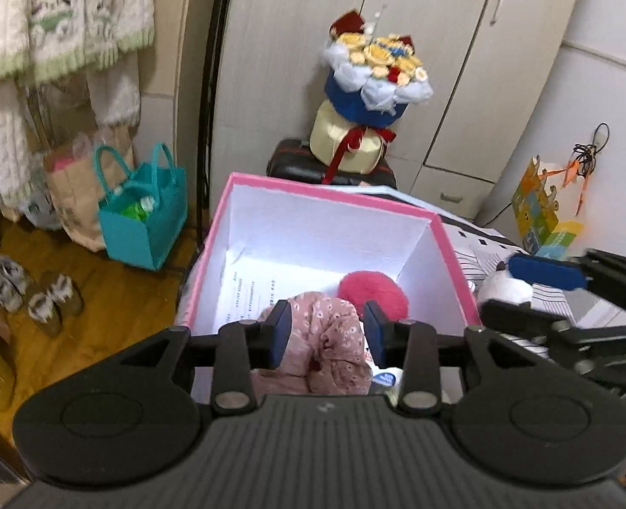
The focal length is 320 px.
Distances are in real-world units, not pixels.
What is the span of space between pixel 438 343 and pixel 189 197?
1210 millimetres

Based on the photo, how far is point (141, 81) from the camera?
0.86 meters

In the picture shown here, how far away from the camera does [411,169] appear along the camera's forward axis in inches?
40.82

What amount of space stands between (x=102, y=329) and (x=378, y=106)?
103.3 cm

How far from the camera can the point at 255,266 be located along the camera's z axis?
13.37 inches

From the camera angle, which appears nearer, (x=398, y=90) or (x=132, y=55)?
(x=398, y=90)

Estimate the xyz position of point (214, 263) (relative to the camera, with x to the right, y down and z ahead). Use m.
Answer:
(-0.077, 0.007, 0.242)

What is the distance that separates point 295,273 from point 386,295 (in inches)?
4.66

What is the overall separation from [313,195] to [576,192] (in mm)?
816

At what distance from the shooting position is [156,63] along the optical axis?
0.82 meters

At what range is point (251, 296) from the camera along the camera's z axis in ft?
1.03

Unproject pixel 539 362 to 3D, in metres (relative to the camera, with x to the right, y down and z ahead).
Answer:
(0.060, 0.030, 0.066)

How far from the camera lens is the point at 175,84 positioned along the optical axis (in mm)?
882

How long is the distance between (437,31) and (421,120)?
29.5 cm

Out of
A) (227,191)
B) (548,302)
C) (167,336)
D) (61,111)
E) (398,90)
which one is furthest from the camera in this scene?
(61,111)

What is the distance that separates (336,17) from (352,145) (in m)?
0.37

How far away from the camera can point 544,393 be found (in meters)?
0.05

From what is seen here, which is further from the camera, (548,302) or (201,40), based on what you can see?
(201,40)

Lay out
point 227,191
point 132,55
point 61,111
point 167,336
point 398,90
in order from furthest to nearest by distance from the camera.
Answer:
1. point 61,111
2. point 132,55
3. point 398,90
4. point 227,191
5. point 167,336

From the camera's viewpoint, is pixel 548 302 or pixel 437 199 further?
pixel 437 199

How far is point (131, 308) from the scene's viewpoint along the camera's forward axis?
95.0 cm

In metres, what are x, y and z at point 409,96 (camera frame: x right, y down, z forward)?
(0.206, -0.337, 0.606)

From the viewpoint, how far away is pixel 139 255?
0.82 metres
